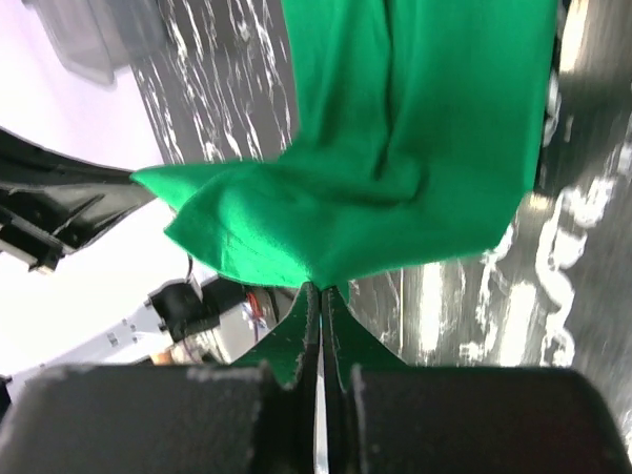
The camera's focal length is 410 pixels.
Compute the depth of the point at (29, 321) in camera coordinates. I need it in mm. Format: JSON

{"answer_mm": 821}

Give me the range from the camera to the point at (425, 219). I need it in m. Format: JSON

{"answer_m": 0.242}

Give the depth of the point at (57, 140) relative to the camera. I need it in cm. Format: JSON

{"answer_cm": 72.6}

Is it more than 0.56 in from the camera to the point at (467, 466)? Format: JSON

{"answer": true}

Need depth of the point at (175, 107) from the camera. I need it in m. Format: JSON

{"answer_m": 0.616}

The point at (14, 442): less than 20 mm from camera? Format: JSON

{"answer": false}

